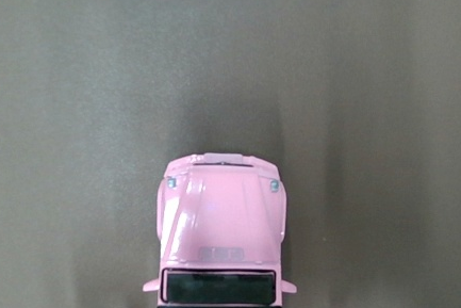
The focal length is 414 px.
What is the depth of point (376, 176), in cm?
19.0
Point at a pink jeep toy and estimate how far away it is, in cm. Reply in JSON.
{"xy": [219, 290], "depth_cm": 14.7}
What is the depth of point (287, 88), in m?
0.183
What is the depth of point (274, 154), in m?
0.187
